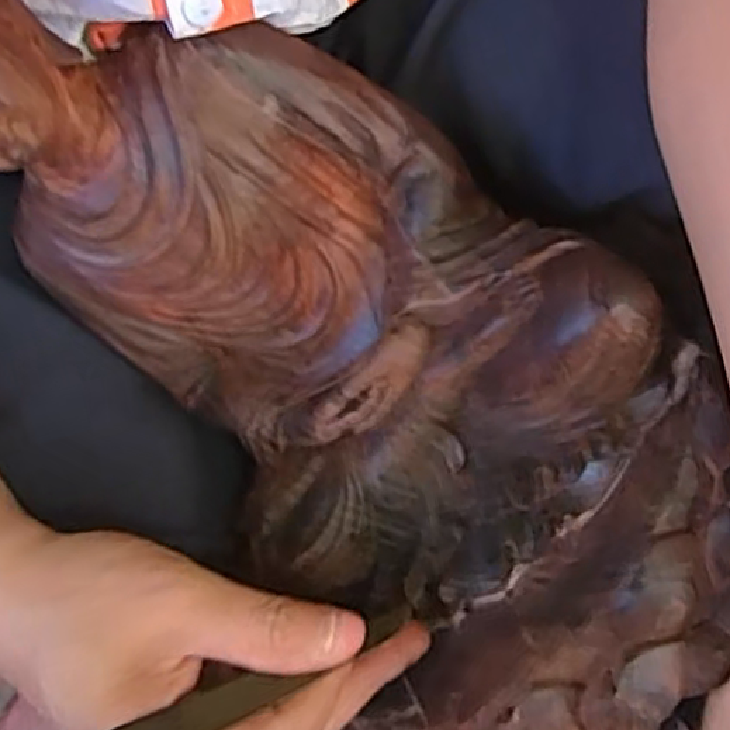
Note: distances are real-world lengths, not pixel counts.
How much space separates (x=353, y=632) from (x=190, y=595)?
49 mm

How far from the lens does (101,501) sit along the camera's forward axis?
0.337 metres

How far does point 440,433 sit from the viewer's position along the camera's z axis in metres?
0.308

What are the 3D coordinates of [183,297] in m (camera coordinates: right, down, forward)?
(-0.060, -0.023, 0.309)

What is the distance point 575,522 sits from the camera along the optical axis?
281 millimetres

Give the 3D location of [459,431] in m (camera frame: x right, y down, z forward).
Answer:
(0.033, 0.023, 0.309)

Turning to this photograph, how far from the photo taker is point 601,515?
0.904ft

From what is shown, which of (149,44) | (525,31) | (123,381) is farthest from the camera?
(123,381)

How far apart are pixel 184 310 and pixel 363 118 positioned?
0.296 ft

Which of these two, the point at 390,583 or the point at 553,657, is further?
the point at 390,583

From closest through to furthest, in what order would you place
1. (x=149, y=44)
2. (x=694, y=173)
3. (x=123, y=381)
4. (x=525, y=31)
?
(x=694, y=173), (x=149, y=44), (x=525, y=31), (x=123, y=381)

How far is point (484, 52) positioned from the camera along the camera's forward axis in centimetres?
32.1

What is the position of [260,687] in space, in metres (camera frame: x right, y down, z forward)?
(-0.029, 0.093, 0.269)

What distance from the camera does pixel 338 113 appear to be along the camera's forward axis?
0.293 meters

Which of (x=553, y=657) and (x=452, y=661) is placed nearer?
(x=553, y=657)

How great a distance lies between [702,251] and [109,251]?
0.618ft

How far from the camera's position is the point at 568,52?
12.09 inches

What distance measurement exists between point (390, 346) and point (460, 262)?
0.037 meters

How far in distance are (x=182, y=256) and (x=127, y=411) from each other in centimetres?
8.3

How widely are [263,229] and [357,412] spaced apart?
6.9 centimetres

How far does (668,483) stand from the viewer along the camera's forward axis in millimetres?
261

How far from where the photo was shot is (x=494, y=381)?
0.289 m
